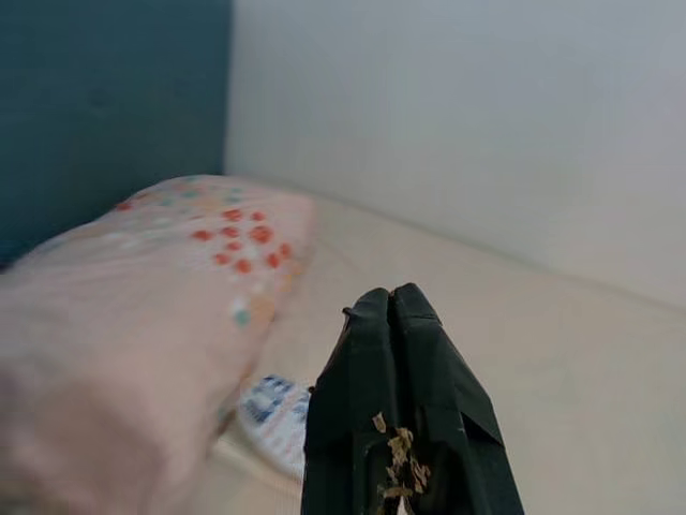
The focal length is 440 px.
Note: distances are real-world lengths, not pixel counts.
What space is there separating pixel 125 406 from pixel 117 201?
548 mm

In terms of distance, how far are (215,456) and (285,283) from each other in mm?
280

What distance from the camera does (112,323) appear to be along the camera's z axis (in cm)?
47.4

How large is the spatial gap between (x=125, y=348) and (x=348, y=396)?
1.500 feet

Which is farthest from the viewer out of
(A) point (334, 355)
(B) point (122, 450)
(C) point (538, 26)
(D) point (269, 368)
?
(C) point (538, 26)

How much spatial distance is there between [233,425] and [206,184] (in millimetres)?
454

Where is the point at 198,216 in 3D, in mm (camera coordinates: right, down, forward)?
(-228, -57, 681)

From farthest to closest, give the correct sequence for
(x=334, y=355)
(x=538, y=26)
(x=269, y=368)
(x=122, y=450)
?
1. (x=538, y=26)
2. (x=269, y=368)
3. (x=122, y=450)
4. (x=334, y=355)

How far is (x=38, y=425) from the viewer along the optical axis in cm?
41.9

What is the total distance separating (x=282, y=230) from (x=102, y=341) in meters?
0.35

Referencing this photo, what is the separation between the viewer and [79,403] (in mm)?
416

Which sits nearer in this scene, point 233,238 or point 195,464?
point 195,464

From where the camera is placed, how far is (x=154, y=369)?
17.91 inches

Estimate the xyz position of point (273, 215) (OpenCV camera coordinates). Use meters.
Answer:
(-0.122, -0.065, 0.759)

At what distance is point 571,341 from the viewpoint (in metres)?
0.83

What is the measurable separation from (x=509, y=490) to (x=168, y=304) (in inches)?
20.22

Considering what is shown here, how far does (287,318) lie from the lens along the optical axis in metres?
0.72

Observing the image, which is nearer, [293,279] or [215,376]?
[215,376]

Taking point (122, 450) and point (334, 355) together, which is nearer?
point (334, 355)

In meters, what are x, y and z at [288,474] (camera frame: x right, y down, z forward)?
(-0.063, 0.254, 0.496)

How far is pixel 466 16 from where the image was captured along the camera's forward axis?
0.91 m

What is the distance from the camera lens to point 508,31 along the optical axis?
2.965 feet

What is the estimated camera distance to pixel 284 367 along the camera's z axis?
630 mm
